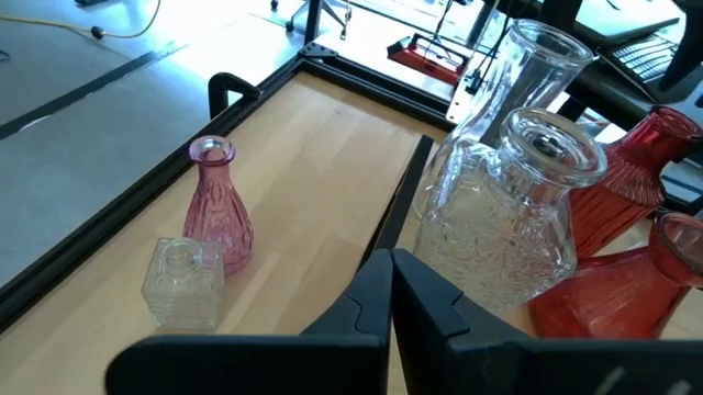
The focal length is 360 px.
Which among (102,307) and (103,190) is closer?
(102,307)

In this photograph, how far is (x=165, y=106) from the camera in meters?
1.73

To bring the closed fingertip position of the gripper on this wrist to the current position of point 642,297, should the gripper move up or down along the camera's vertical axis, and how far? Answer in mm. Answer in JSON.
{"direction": "down", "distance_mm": 33}

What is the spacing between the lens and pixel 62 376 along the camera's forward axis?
0.28 m

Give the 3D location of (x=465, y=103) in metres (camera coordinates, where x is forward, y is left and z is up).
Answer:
(0.675, -0.211, 0.186)

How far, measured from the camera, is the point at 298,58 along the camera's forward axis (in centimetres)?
65.6

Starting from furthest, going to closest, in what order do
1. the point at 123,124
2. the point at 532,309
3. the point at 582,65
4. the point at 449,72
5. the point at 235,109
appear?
1. the point at 449,72
2. the point at 123,124
3. the point at 235,109
4. the point at 532,309
5. the point at 582,65

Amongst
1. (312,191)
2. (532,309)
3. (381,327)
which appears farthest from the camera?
(312,191)

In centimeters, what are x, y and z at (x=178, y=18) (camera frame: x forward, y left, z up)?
(231.3, 115.6, 120.6)

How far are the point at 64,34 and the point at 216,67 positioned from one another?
31.59 inches

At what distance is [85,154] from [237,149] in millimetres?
1335

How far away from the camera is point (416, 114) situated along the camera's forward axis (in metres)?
0.64

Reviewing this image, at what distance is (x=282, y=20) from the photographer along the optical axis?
8.680 feet

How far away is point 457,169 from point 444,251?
42 mm

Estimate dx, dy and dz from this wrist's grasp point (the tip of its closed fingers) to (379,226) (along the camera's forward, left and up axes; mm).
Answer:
(354, -22, -14)

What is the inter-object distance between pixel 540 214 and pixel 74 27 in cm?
263.8

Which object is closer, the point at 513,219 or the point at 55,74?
the point at 513,219

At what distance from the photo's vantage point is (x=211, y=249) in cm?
30.0

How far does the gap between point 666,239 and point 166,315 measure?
346mm

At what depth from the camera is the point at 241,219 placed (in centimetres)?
34.7

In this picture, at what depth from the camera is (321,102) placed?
60.8cm

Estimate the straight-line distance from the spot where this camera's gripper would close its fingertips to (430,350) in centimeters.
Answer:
4.4

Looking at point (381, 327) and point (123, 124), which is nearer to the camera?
point (381, 327)

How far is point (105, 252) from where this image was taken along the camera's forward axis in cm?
34.9

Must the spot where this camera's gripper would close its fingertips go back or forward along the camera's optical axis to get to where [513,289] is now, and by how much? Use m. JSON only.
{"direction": "forward", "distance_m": 0.067}

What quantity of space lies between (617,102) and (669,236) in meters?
0.76

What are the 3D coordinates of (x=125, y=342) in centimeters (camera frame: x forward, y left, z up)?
(30.2, 19.7, -12.2)
